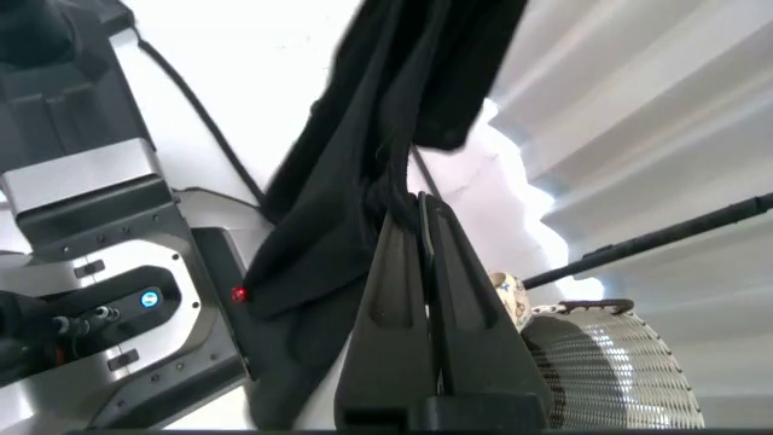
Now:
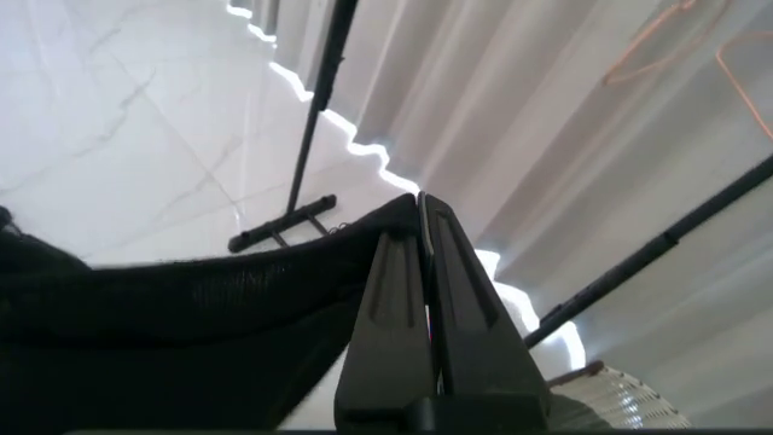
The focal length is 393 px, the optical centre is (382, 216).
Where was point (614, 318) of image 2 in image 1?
[645, 287]
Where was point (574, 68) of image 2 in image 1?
[721, 17]
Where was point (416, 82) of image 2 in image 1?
out of view
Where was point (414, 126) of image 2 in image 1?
[517, 42]
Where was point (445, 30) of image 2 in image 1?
out of view
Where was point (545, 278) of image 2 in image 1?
[593, 229]
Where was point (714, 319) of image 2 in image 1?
[748, 316]
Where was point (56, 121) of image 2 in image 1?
out of view
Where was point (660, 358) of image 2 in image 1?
[674, 336]
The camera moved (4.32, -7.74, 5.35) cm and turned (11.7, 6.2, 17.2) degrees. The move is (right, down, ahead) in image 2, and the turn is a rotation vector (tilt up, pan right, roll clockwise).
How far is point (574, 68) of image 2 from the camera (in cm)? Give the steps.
Match in image 1: (721, 17)
Lens distortion: too large to triangulate
Depth by eye ≈ 104.3 cm
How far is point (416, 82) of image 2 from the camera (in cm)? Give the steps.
Match in image 1: out of view, so can't triangulate
Depth by eye ≈ 142.4 cm
